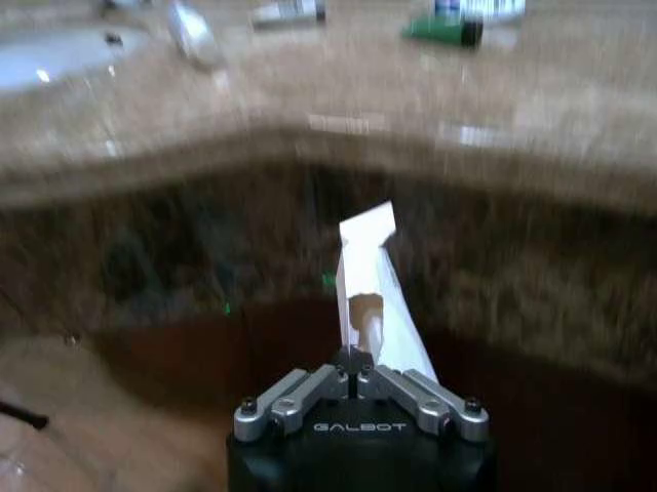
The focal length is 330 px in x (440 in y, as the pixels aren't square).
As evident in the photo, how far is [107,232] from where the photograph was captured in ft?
1.264

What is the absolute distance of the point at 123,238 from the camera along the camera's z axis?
389mm

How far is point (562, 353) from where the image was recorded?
36.3 centimetres

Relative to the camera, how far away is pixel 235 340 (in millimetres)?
744

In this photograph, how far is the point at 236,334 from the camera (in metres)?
0.726

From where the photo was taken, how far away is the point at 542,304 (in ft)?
1.144

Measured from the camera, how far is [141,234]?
390mm

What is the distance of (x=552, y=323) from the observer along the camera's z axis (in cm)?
35.7
